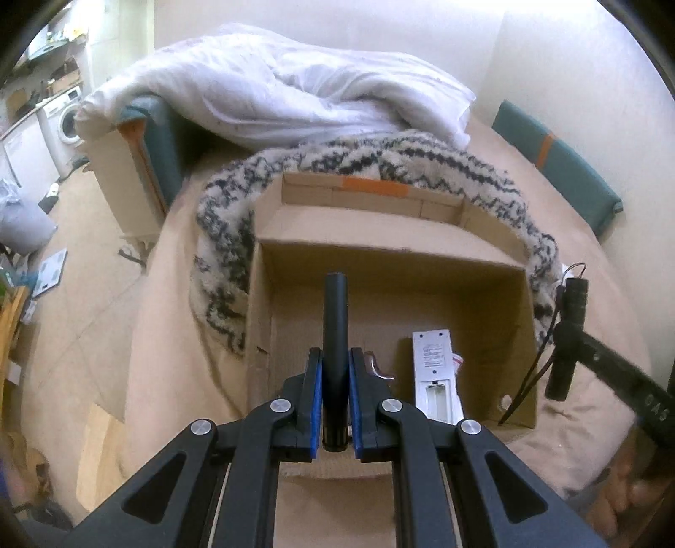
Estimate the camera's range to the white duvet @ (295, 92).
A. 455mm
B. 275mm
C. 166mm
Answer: A.
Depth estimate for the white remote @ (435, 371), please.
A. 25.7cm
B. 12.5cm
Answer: A.
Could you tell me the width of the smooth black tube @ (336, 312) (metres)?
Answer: 0.011m
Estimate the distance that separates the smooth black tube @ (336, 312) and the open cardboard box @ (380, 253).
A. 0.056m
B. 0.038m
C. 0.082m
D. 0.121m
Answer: D.
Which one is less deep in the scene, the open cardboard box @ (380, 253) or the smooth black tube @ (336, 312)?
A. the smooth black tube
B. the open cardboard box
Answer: A.
